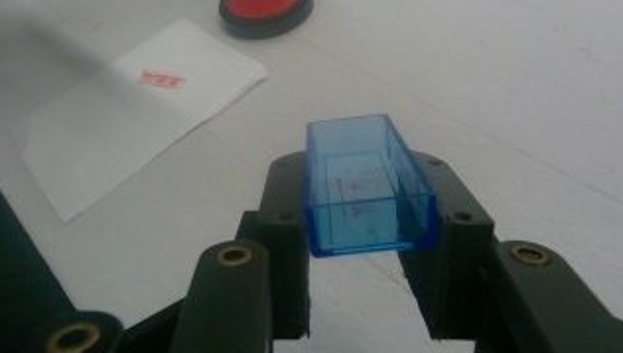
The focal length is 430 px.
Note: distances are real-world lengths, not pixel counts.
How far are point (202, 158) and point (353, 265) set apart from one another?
10.8 centimetres

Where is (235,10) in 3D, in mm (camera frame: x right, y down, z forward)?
(-54, -118, 302)

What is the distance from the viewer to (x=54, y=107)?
11.58 inches

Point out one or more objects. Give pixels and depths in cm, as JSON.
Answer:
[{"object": "red rectangular imprint", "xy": [160, 77], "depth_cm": 29.2}, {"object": "white paper sheet", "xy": [137, 109], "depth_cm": 27.8}]

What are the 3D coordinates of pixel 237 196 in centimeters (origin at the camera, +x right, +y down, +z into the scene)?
(-3.8, 1.0, 22.6)

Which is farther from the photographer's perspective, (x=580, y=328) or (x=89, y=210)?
(x=89, y=210)

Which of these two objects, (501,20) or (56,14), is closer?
(501,20)

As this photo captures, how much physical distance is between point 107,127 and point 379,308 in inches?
7.98

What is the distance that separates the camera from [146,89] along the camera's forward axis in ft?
0.94

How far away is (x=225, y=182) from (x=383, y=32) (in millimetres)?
144

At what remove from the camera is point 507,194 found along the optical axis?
199 millimetres

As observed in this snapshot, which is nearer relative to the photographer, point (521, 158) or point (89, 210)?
point (521, 158)

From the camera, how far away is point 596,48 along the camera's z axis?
0.786ft

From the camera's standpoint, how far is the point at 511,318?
62 mm

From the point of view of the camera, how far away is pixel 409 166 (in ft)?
0.29

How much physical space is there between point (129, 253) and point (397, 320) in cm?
13.5

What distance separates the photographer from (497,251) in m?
0.07

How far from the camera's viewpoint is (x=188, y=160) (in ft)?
0.81
